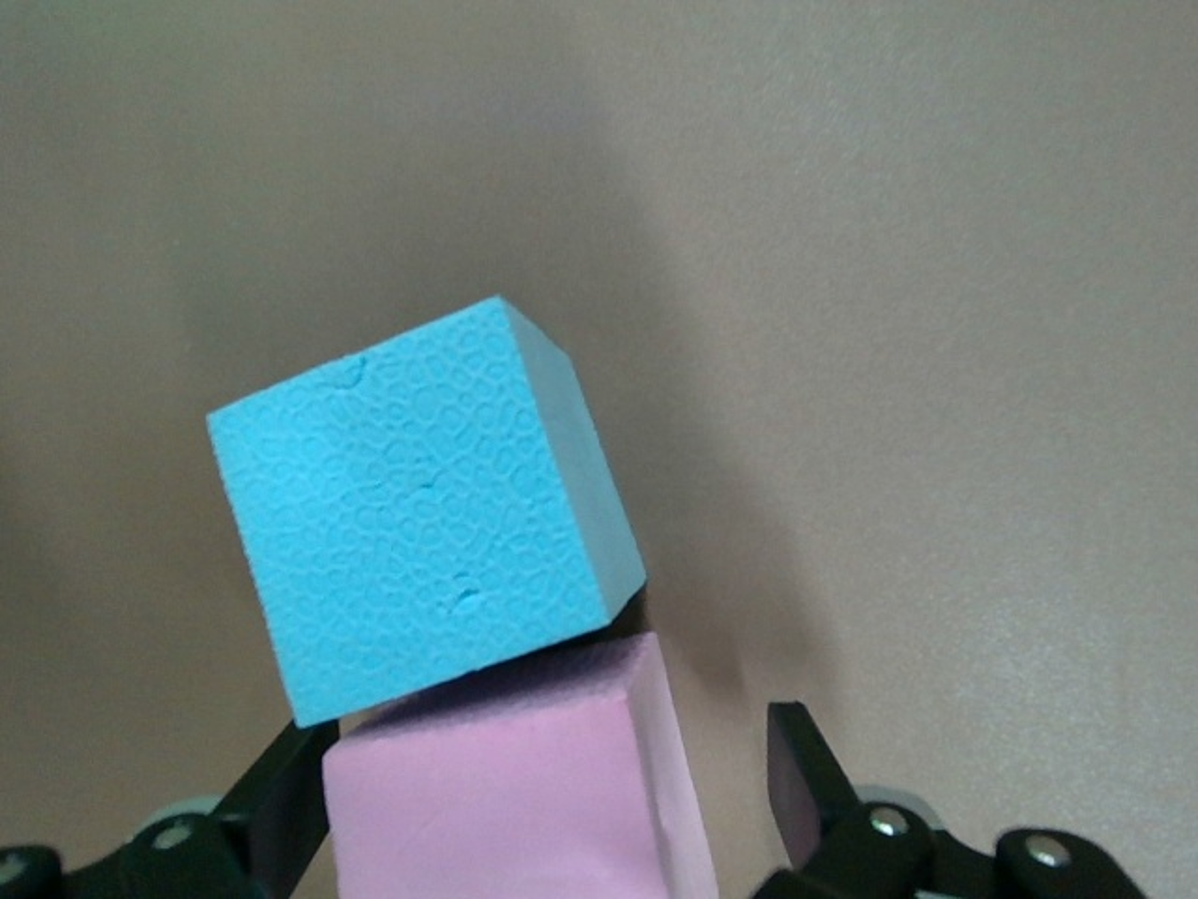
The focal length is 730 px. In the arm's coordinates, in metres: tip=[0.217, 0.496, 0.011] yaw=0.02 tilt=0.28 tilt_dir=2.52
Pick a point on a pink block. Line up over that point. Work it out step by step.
Pink block: pixel (502, 806)
Where the gripper would land: (555, 716)
Gap right in the picture ≈ 0.003 m
Gap up in the picture ≈ -0.002 m
Picture right, in the arm's axes = (cos(yaw), sin(yaw)) = (cos(0.02), sin(0.02)) = (1.000, 0.020)
Picture up, in the arm's axes = (-sin(yaw), cos(yaw)) = (-0.020, 1.000)
Move = gap right · picture right + gap up · picture up = 0.003 · (1.000, 0.020) + (-0.002) · (-0.020, 1.000) = (0.003, -0.002) m
New position = tip + move = (0.217, 0.496) + (0.003, -0.002) = (0.220, 0.494) m
Length of the move = √(0.003² + (-0.002)²) = 0.004 m
Lined up before moving (within 0.02 m)? 0.004 < 0.02, so yes
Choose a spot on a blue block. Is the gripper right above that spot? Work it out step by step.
Blue block: pixel (422, 534)
Where the gripper would land: (555, 716)
Gap right in the picture ≈ -0.010 m
Gap up in the picture ≈ 0.043 m
Picture right, in the arm's axes = (cos(yaw), sin(yaw)) = (cos(0.02), sin(0.02)) = (1.000, 0.020)
Picture up, in the arm's axes = (-sin(yaw), cos(yaw)) = (-0.020, 1.000)
Move = gap right · picture right + gap up · picture up = -0.010 · (1.000, 0.020) + 0.043 · (-0.020, 1.000) = (-0.011, 0.043) m
New position = tip + move = (0.217, 0.496) + (-0.011, 0.043) = (0.206, 0.539) m
Length of the move = √((-0.011)² + 0.043²) = 0.044 m
Lined up (within 0.02 m)? 0.044 ≥ 0.02, so no
